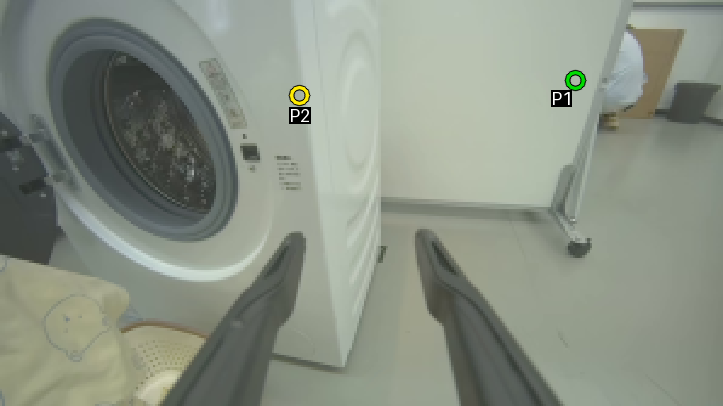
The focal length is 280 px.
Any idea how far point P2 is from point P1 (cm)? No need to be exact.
~86 cm
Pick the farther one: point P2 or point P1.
Point P1
